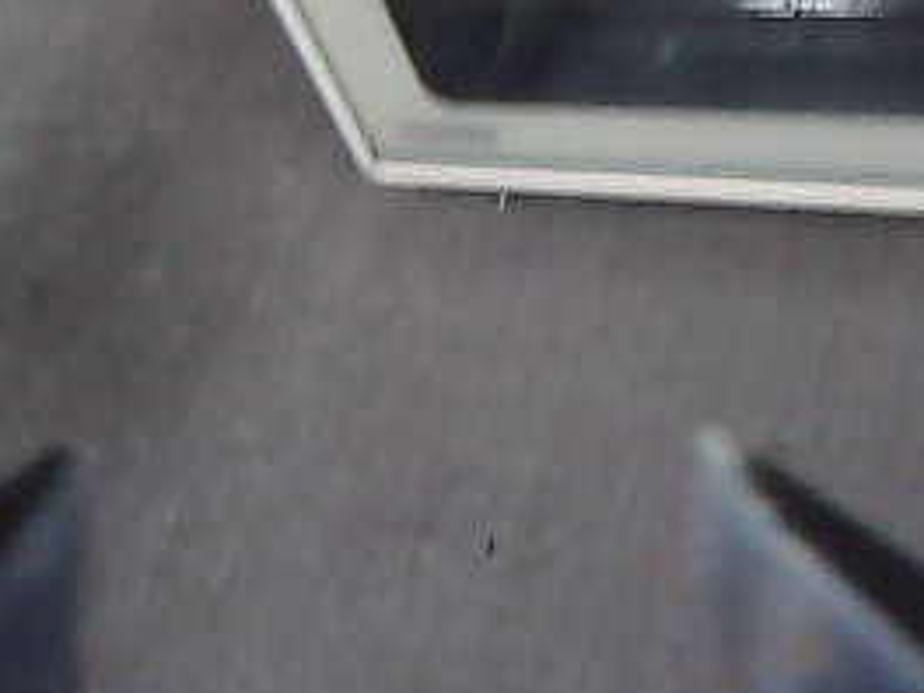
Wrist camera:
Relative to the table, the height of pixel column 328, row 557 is 0.0 centimetres.
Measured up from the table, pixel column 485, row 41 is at 9.7 centimetres.
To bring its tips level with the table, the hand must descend 36.1 centimetres.
